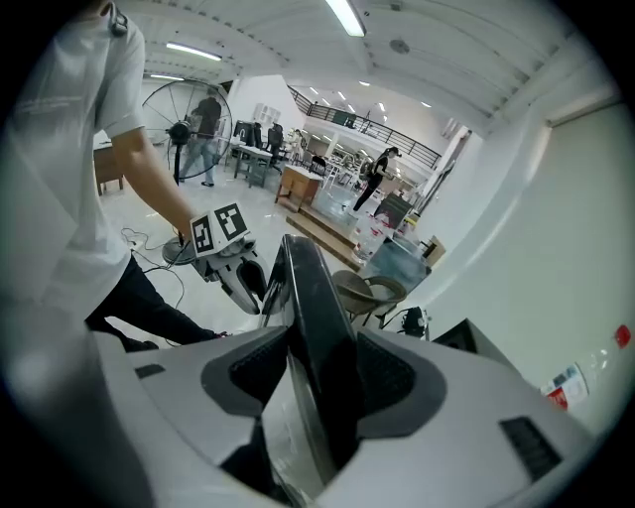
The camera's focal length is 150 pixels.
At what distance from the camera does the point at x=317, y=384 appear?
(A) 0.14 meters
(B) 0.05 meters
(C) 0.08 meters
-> C
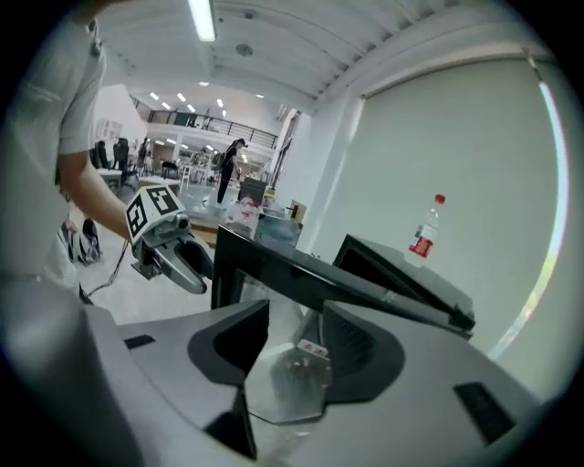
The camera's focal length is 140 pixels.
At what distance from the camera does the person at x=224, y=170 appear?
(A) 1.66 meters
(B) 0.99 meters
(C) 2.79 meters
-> C
